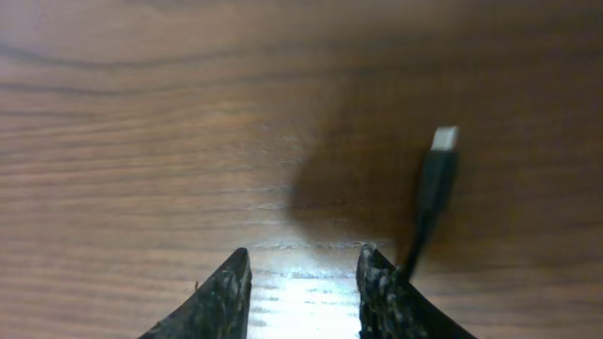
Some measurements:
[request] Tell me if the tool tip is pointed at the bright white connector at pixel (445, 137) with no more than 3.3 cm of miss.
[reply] no
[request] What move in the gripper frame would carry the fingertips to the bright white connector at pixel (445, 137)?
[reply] right 5.3 cm; up 3.5 cm; forward 3.3 cm
